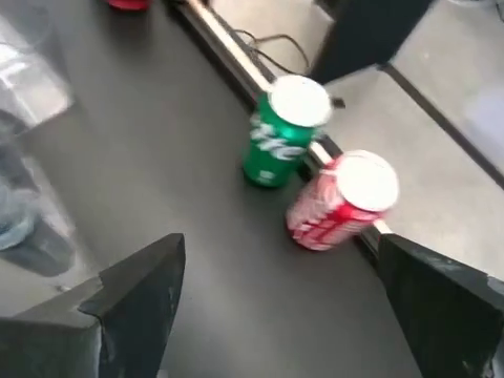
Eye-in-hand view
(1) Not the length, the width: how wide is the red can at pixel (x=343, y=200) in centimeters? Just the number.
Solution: 6.3
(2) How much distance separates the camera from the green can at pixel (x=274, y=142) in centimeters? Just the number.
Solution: 30.8
